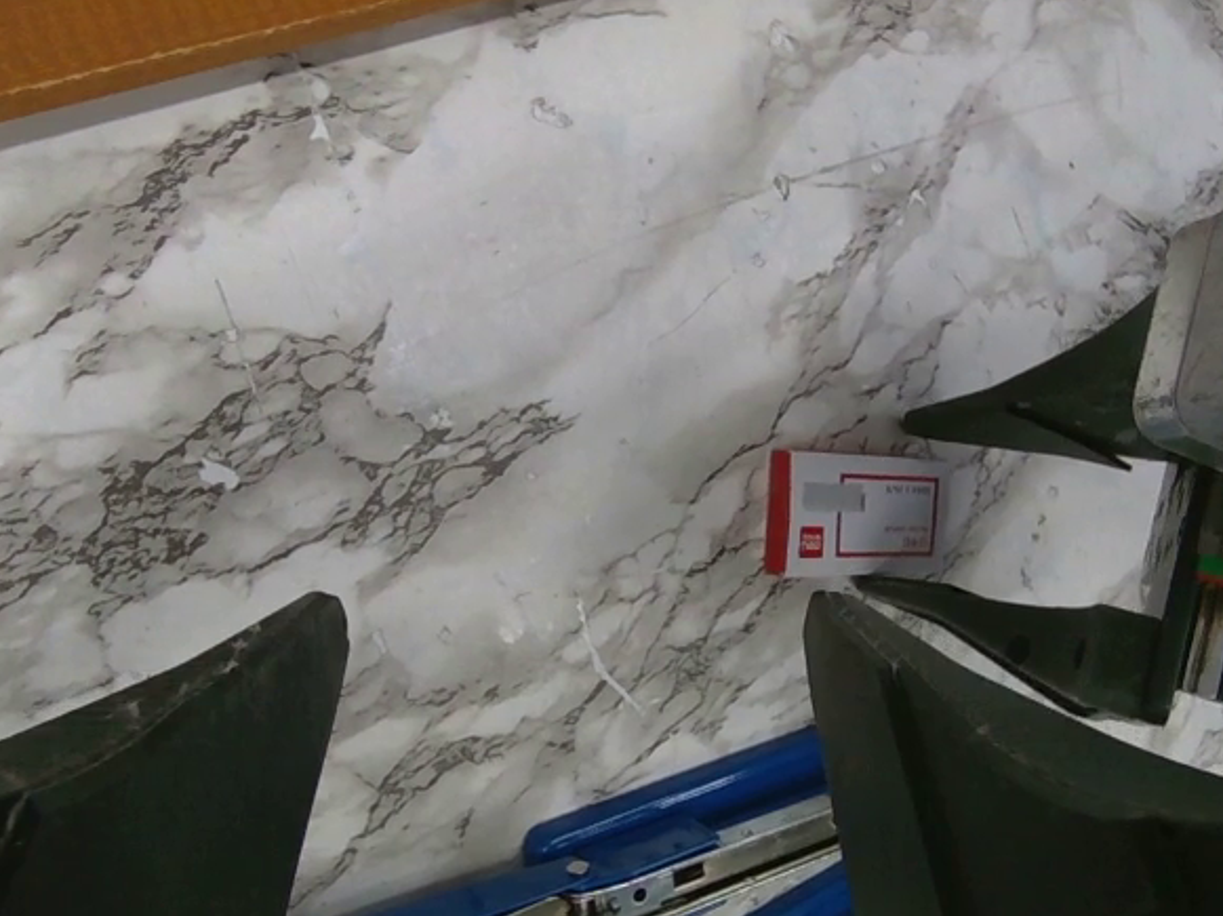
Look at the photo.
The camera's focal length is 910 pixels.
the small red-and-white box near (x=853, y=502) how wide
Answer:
4 centimeters or so.
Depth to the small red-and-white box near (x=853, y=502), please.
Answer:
I'd say 30 centimeters.
